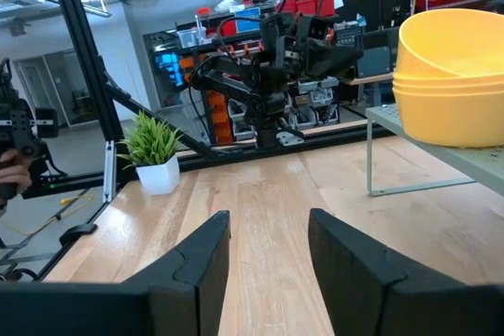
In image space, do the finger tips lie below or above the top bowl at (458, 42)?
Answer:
below
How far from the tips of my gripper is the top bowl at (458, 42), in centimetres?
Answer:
29.1 cm
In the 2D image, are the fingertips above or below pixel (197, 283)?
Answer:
above
